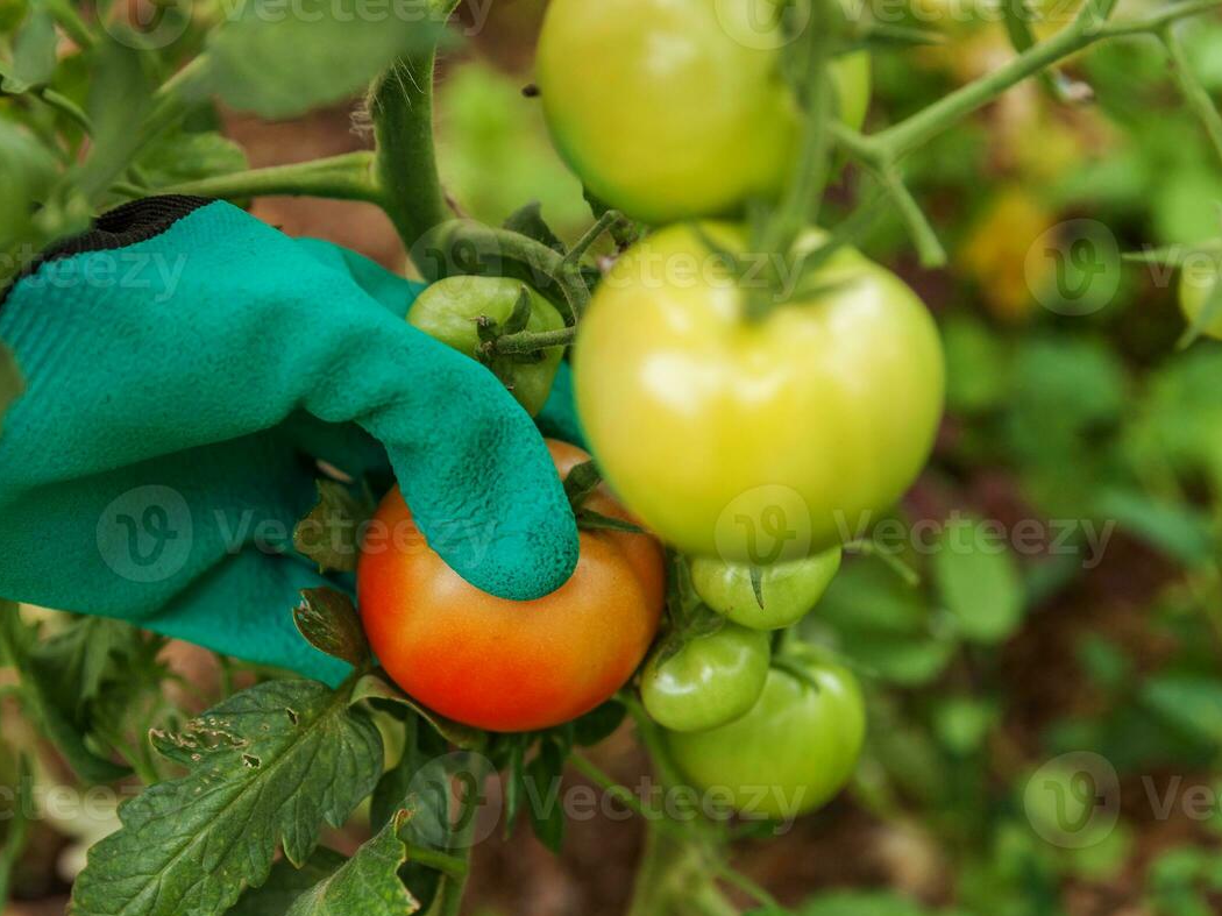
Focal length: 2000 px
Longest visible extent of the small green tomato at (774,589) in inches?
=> I'd say 1.2 inches.
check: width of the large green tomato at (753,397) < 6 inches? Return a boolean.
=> True
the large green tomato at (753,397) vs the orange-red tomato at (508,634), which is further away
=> I'd go with the orange-red tomato.
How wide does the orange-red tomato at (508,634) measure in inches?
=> My estimate is 2.7 inches.
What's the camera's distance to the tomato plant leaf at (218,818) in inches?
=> About 18.1 inches.
